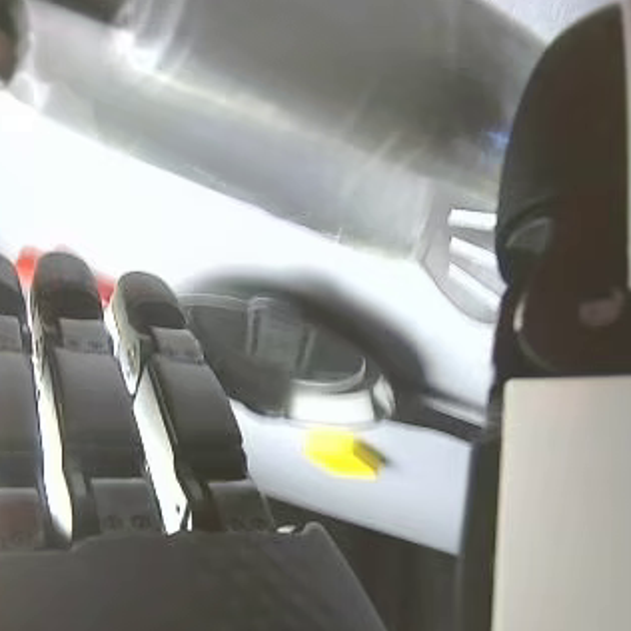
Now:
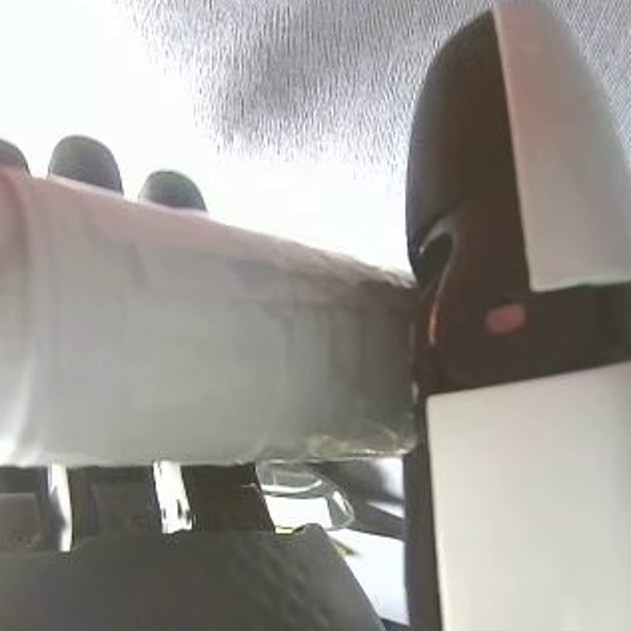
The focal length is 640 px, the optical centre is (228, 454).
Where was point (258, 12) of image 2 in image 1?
out of view
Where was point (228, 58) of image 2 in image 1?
out of view
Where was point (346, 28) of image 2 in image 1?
out of view
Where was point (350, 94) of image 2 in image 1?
out of view
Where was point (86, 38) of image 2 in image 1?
out of view
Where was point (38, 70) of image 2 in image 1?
out of view
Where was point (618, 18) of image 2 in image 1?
out of view
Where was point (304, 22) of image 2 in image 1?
out of view
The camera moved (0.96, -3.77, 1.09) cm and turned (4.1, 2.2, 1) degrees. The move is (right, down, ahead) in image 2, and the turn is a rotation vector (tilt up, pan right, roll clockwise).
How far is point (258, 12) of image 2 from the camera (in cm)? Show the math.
Match in image 1: out of view, so can't triangulate
Depth by eye ≈ 13.2 cm
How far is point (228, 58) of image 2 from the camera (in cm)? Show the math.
Match in image 1: out of view, so can't triangulate
Depth by eye ≈ 14.4 cm
